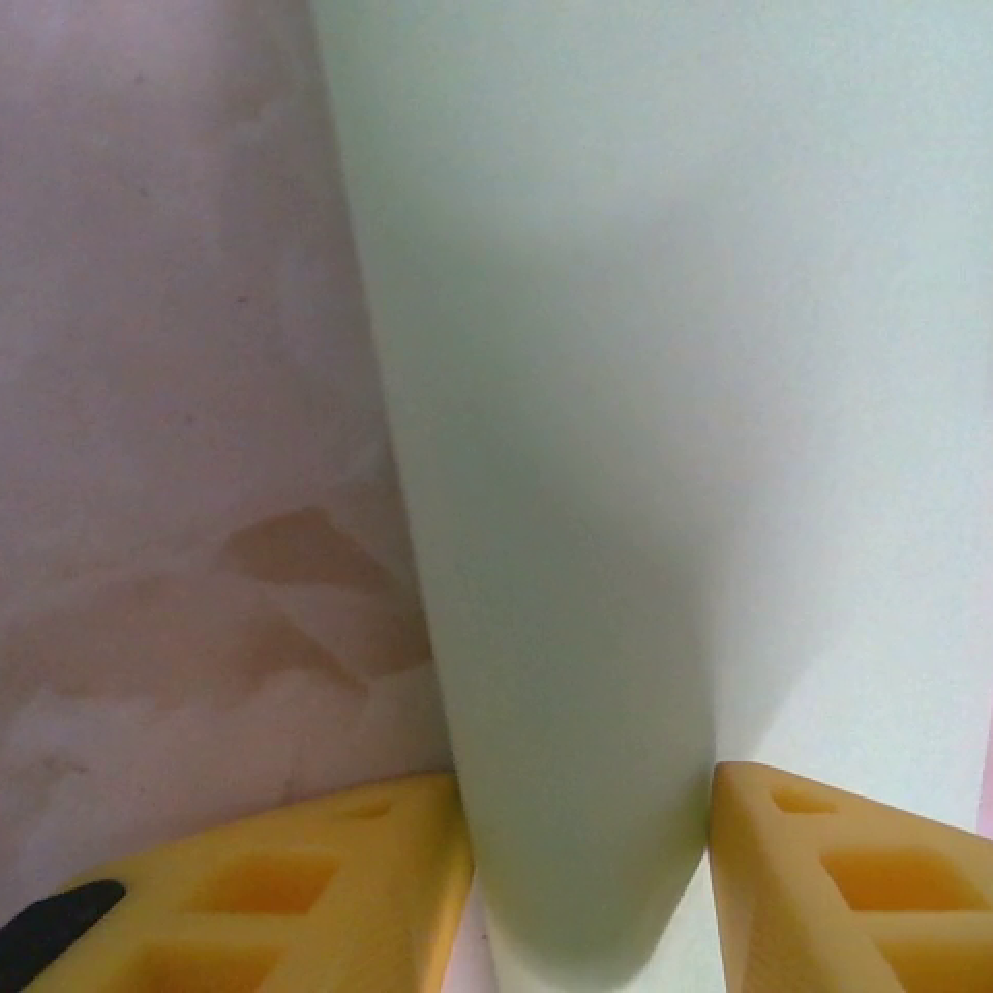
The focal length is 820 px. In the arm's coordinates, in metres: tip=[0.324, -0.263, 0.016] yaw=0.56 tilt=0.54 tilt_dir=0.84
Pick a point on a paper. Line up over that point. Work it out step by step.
Paper: pixel (751, 311)
Going straight down, the gripper lands at: (574, 794)
Gap right in the image ≈ 0.022 m
Gap up in the image ≈ 0.054 m
Image right, in the arm's axes = (cos(yaw), sin(yaw)) = (cos(0.56), sin(0.56)) = (0.847, 0.531)
Image up, in the arm's axes = (-sin(yaw), cos(yaw)) = (-0.531, 0.847)
Move = gap right × image right + gap up × image up = 0.022 × (0.847, 0.531) + 0.054 × (-0.531, 0.847) = (-0.010, 0.057) m
New position = tip + move = (0.324, -0.263) + (-0.010, 0.057) = (0.314, -0.206) m
Length of the move = √((-0.010)² + 0.057²) = 0.058 m
Lined up before the move (within 0.02 m)? 0.058 ≥ 0.02, so no
